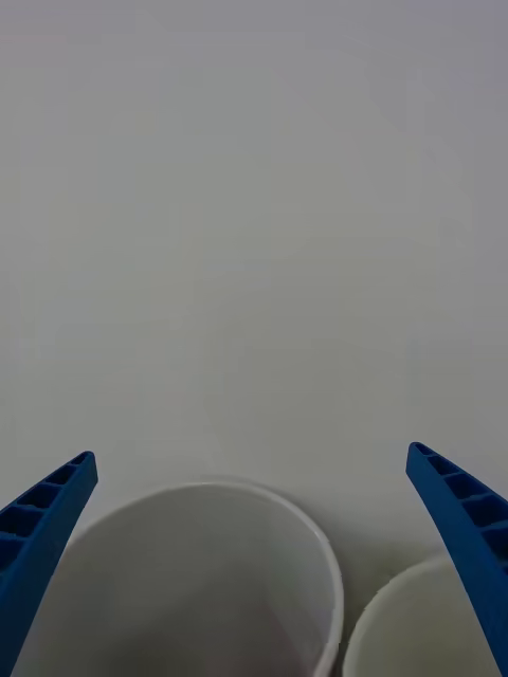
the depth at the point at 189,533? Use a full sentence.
Along the camera's viewing axis, the point at 189,533 is 34.3cm out.
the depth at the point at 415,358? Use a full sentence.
Along the camera's viewing axis, the point at 415,358 is 28.8cm out.
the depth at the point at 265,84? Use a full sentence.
Along the camera's viewing axis, the point at 265,84 is 30.1cm out.
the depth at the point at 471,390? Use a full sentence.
Along the camera's viewing axis, the point at 471,390 is 27.8cm out.
